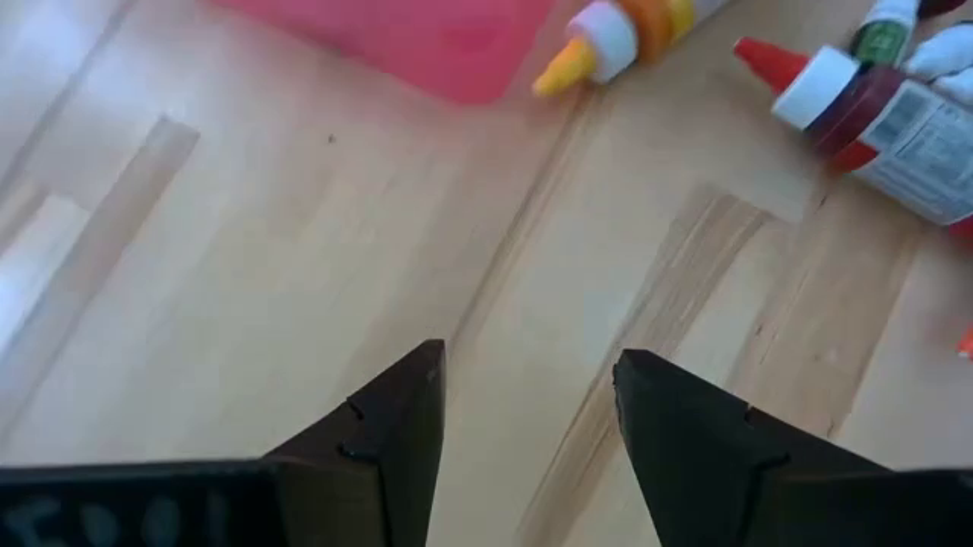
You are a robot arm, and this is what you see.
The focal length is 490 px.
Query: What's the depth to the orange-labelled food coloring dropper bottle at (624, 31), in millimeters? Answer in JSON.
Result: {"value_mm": 180}
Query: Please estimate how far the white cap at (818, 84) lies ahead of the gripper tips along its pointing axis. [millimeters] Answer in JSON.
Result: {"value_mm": 89}
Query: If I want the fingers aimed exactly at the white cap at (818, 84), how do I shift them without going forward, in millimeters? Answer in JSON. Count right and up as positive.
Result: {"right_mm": 106, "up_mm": 61}
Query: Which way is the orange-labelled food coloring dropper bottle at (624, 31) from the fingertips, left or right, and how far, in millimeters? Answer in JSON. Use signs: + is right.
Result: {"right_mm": 39}
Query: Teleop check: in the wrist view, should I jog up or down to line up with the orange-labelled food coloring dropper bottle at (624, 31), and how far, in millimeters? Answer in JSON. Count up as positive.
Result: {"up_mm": 79}
